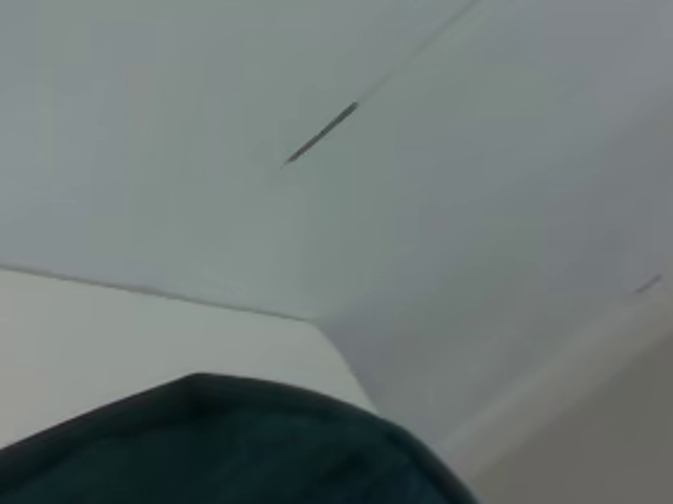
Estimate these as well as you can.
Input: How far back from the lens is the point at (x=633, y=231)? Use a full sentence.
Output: The distance between the lens and the point at (x=633, y=231) is 118.7 cm.
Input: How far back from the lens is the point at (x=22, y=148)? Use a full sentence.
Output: The distance between the lens and the point at (x=22, y=148) is 55.4 cm.
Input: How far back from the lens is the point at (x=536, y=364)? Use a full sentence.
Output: The distance between the lens and the point at (x=536, y=364) is 140.1 cm.
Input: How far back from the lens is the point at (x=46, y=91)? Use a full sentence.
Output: The distance between the lens and the point at (x=46, y=91) is 52.8 cm.
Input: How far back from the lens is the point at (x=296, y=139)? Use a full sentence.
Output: The distance between the lens and the point at (x=296, y=139) is 68.7 cm.
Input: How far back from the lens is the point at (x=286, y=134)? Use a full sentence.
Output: The distance between the lens and the point at (x=286, y=134) is 67.8 cm.
